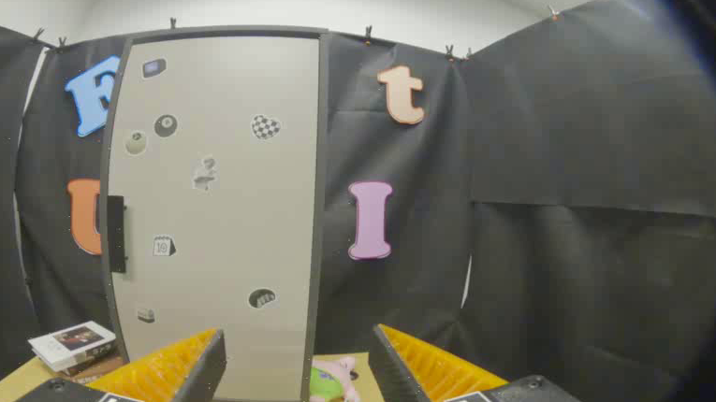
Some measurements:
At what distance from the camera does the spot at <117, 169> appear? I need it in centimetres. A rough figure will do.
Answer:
30cm
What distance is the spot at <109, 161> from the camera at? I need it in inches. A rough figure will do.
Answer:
12in
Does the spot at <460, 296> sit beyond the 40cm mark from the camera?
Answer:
yes
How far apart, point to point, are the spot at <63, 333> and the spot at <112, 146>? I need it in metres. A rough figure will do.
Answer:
0.58m
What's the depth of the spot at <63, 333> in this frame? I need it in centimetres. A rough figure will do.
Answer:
37cm
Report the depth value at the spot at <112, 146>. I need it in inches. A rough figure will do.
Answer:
12in
